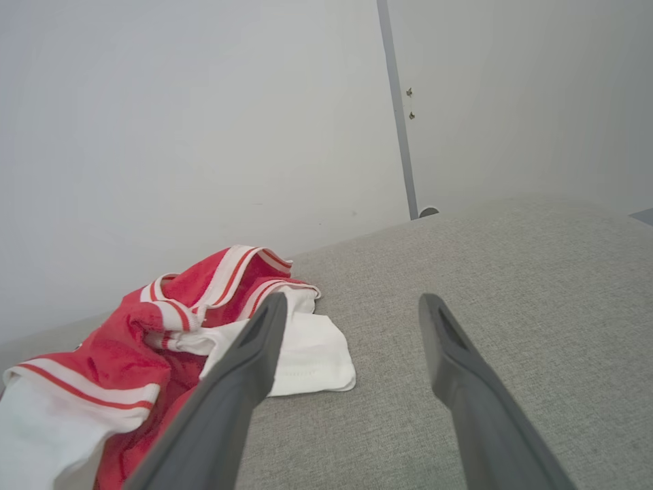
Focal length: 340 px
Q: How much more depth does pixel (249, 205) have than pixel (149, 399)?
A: Depth difference is 37.6 centimetres.
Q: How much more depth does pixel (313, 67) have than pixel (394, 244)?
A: Depth difference is 13.1 centimetres.
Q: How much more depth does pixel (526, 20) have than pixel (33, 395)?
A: Depth difference is 34.9 centimetres.
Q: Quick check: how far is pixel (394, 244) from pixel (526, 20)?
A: I get 48.8 centimetres.
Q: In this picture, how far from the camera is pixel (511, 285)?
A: 25.4 centimetres from the camera.
